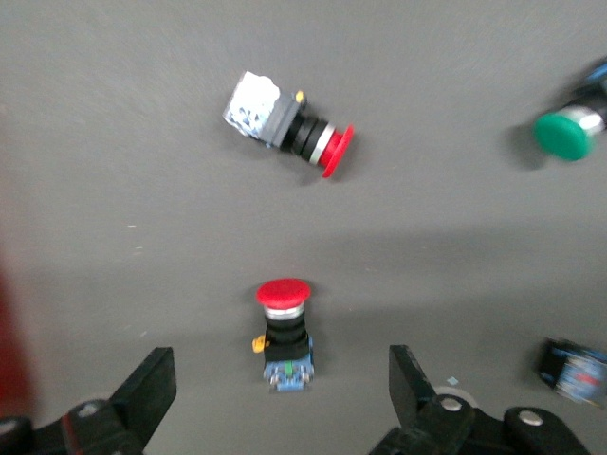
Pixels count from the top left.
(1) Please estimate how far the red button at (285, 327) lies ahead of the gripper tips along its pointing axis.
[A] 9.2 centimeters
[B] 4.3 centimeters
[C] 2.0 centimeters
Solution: A
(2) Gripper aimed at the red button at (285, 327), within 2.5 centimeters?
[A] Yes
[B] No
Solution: A
